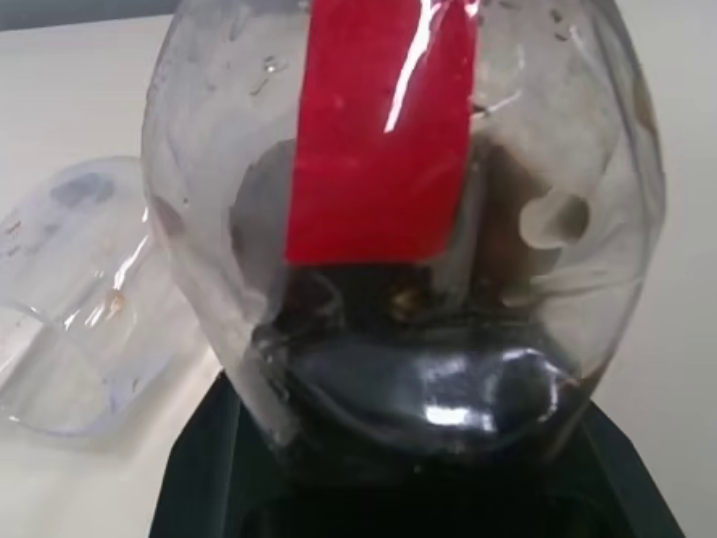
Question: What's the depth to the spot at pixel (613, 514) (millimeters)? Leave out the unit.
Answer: 63

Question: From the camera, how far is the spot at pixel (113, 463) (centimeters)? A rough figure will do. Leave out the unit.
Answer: 21

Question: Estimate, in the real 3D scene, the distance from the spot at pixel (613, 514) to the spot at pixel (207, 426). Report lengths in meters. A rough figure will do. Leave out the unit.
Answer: 0.04

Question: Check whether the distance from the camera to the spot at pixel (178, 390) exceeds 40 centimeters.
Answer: no

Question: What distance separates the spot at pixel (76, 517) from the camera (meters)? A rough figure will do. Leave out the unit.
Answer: 0.20

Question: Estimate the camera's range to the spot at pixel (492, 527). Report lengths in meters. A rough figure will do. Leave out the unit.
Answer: 0.06

